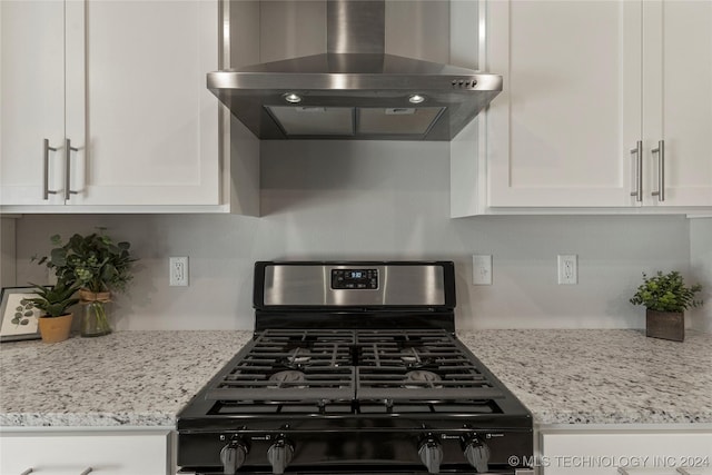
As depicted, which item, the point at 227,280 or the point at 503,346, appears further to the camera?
the point at 227,280

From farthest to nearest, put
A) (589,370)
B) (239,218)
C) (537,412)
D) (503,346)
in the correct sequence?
(239,218)
(503,346)
(589,370)
(537,412)

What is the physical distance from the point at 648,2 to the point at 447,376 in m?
1.32

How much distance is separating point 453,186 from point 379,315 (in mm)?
597

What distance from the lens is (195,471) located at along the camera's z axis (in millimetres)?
836

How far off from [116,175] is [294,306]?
2.45 feet

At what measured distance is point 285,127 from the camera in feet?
4.59

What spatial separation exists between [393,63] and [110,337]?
1.43m

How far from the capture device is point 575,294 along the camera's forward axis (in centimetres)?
158

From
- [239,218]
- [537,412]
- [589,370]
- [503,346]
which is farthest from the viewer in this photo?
[239,218]

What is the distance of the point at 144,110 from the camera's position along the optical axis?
1.21 metres

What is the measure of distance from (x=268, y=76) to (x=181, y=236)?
0.84 m

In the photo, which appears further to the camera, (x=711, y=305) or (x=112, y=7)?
(x=711, y=305)

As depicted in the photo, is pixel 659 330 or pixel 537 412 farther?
pixel 659 330

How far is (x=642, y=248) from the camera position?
1.57 meters

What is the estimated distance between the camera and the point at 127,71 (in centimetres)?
121

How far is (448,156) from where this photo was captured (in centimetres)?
159

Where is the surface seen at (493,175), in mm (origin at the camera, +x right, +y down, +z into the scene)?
(435, -197, 1208)

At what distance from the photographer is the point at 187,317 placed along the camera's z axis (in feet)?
5.16

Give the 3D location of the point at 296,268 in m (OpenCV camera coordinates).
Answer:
(-0.23, 0.12, 1.48)

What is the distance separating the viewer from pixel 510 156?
1.21 metres

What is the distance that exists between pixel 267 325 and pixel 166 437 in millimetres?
629

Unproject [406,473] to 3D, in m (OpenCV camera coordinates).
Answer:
(0.11, 0.52, 0.84)
